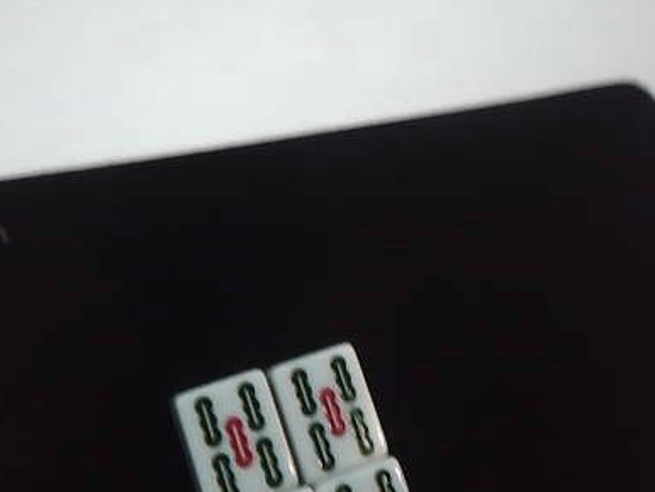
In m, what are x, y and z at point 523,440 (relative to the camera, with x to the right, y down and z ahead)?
(0.081, 0.080, 0.317)

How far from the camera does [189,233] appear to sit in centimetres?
30.0

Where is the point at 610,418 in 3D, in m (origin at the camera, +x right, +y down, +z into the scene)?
(0.121, 0.074, 0.332)

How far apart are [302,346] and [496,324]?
8.6 centimetres

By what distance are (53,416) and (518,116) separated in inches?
9.48

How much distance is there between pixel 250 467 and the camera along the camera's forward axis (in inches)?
10.28

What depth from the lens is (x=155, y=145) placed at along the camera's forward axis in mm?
309

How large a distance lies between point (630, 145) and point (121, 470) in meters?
0.28

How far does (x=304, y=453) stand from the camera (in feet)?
0.88

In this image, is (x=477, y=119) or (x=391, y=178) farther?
(x=477, y=119)

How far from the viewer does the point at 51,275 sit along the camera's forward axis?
0.919 ft

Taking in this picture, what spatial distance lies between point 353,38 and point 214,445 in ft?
0.63

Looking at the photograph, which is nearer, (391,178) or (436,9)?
(391,178)

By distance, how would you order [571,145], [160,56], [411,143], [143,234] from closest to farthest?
[143,234] → [160,56] → [411,143] → [571,145]

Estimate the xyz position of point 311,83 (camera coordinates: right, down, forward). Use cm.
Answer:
(-0.7, -7.1, 33.9)

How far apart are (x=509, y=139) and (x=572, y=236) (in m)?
0.05

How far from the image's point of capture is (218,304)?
29.6 centimetres

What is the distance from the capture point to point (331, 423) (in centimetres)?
27.4

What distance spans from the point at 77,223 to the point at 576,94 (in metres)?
0.24

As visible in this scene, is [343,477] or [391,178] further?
[391,178]

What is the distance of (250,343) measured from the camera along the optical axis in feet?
0.97

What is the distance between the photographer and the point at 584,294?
0.35 metres

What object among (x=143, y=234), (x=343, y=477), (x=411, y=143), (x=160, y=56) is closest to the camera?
(x=343, y=477)
